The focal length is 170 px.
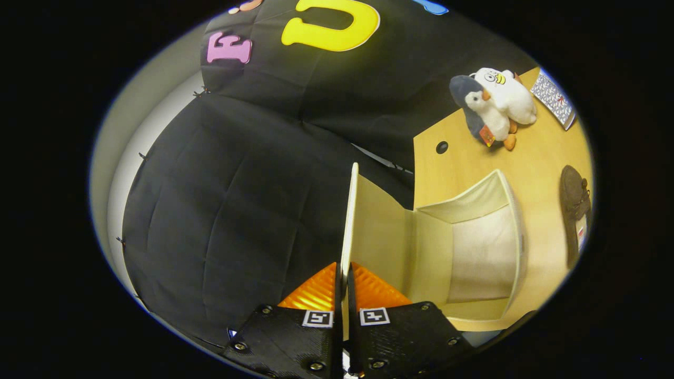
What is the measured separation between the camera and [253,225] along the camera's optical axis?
2.377ft

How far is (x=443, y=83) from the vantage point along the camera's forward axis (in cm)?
43.1

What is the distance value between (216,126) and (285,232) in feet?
2.724

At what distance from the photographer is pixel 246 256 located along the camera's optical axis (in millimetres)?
670

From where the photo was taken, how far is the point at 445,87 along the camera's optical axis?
446mm

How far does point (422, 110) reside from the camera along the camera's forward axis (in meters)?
0.629

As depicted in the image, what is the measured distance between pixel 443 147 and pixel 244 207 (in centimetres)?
91.6

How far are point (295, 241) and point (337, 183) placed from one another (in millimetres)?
406

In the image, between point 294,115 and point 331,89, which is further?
point 294,115

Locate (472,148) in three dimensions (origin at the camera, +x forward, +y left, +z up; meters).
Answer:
(0.426, -0.422, 0.178)

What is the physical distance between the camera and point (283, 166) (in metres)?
0.845

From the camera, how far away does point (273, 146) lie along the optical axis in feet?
2.782

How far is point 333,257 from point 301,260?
158 millimetres

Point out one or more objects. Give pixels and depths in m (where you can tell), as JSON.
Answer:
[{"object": "raised cream fabric lid", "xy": [348, 221]}, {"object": "open cream fabric storage box", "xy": [518, 226]}, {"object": "pale wooden table", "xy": [463, 168], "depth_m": 0.447}, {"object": "brown suede shoe", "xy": [575, 210]}, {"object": "patterned booklet", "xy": [553, 98]}]

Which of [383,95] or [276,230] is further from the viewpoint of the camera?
[276,230]

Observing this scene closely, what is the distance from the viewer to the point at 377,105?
67.8 cm

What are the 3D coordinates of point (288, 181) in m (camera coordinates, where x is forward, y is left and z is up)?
(0.836, 0.272, 0.087)
